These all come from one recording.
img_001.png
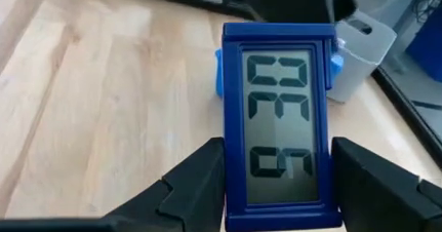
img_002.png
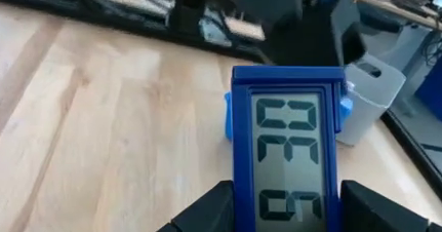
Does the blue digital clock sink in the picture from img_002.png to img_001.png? No.
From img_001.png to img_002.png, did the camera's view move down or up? Up.
